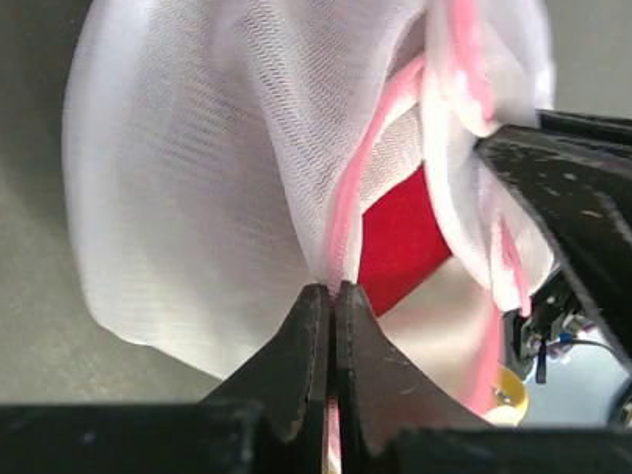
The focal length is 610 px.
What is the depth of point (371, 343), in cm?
10.3
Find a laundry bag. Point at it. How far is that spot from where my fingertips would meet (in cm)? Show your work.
Where the fingertips would meet: pixel (334, 300), depth ≈ 14.9 cm
Laundry bag: pixel (307, 41), depth ≈ 15.1 cm
Ahead = object depth - fingertip depth = 15.1 - 14.9 = 0.2 cm
Right of the fingertips ≈ -0.7 cm
Down from the fingertips ≈ -6.4 cm
Straight-line distance = √(ahead² + right² + down²) = √(0.2² + (-0.7)² + (-6.4)²) = 6.4 cm
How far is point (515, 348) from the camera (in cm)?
52.1
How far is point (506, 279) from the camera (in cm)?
20.3
